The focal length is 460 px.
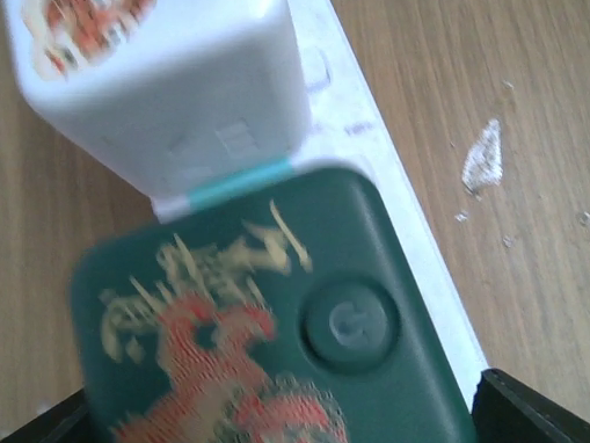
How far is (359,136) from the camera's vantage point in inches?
5.61

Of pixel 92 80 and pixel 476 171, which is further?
pixel 476 171

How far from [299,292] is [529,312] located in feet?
0.373

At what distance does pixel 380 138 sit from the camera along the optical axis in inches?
5.59

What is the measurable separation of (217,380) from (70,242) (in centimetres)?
13.2

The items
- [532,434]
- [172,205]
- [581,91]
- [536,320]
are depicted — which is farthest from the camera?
[581,91]

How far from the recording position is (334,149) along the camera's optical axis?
0.141 metres

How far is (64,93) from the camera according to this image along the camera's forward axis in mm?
85

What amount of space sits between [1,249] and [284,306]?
156mm

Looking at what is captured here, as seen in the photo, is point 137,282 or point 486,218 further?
point 486,218

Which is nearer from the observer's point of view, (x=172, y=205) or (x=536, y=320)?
(x=172, y=205)

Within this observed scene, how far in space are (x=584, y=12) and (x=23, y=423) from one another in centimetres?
26.2

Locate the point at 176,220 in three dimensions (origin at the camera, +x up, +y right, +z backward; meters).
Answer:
(0.000, -0.020, -0.076)

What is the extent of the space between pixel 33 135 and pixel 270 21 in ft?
0.482

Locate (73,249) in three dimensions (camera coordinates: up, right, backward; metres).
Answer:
(-0.011, -0.085, -0.175)

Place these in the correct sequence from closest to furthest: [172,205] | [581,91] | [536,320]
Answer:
1. [172,205]
2. [536,320]
3. [581,91]

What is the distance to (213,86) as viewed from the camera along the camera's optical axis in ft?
0.307

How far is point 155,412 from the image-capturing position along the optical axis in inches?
2.70

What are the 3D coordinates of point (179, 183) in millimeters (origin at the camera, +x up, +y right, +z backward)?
(10, -31, -122)

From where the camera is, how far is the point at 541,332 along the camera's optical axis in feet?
0.487

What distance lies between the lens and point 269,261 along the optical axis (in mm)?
73

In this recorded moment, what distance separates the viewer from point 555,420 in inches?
2.64
